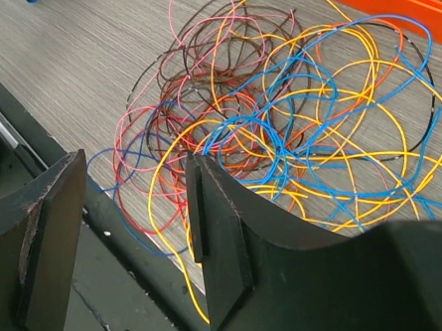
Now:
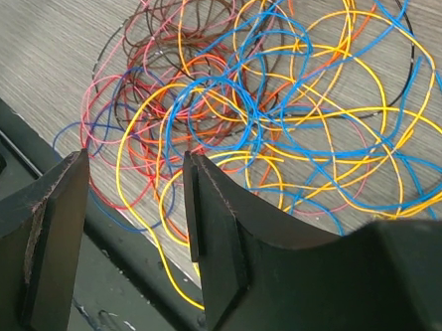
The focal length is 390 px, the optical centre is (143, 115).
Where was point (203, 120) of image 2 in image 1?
[231, 154]
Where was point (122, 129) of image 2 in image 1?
[154, 158]
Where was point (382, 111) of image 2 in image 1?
[403, 156]
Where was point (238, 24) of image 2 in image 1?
[268, 66]
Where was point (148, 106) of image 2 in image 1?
[180, 139]
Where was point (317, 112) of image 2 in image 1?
[340, 153]
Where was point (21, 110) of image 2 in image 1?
[56, 134]
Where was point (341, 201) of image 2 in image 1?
hidden
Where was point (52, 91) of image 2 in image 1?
[86, 118]
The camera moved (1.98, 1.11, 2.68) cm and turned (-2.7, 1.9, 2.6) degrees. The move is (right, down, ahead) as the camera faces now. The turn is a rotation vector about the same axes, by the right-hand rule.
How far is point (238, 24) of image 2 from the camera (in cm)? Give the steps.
In image 1: (268, 66)
Lens distortion: small
With the camera's turn undone = (268, 66) rotated by (2.7, -1.9, -2.6) degrees = (252, 42)
Shift in y = 42 - 24 = 18 px
Pixels from centre = 42 - 115 = -73 px
Depth = (focal length · move down - pixels from centre · move ahead) / shift = (390 · 1.11 - (-73) · 2.68) / 18 = (432.9 - (-195.64)) / 18 = 628.54 / 18 = 34.9 cm
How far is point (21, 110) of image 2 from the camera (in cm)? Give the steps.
In image 1: (56, 134)
Lens distortion: small
With the camera's turn undone = (56, 134) rotated by (2.7, -1.9, -2.6) degrees = (43, 120)
Shift in x = 43 - 21 = 22 px
Pixels from centre = 43 - 143 = -100 px
Depth = (focal length · move right - pixels from centre · move ahead) / shift = (390 · 1.98 - (-100) · 2.68) / 22 = (772.2 - (-268)) / 22 = 1040.2 / 22 = 47.3 cm
